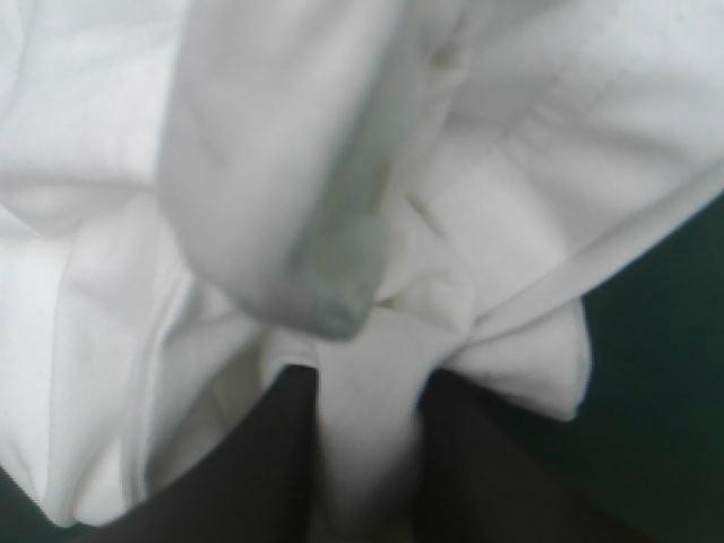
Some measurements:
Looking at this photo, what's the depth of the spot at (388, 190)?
11cm, roughly.
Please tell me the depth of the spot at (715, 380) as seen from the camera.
Roughly 9cm from the viewpoint.
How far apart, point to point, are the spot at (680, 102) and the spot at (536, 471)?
Somewhere around 6cm.
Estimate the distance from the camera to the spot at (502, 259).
Somewhere near 10cm.
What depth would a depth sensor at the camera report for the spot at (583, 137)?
Approximately 10cm.
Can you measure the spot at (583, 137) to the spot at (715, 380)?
approx 5cm
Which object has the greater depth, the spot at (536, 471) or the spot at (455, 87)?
Looks like the spot at (455, 87).
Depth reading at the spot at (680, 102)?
Estimated at 9cm.
